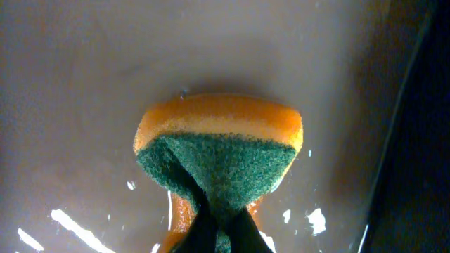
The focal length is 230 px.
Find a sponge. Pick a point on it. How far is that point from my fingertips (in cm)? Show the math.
Where the fingertips would meet: pixel (223, 207), depth: about 9.5 cm
Sponge: pixel (219, 152), depth: about 7.6 cm
Ahead = object depth - fingertip depth = 7.6 - 9.5 = -1.9 cm
Right of the fingertips: about -0.1 cm
Down from the fingertips: about -2.5 cm
Total distance = sqrt(ahead^2 + right^2 + down^2) = sqrt((-1.9)^2 + (-0.1)^2 + (-2.5)^2) = 3.1 cm
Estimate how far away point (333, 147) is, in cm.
9.1
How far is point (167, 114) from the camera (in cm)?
8.2
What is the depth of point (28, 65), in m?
0.088
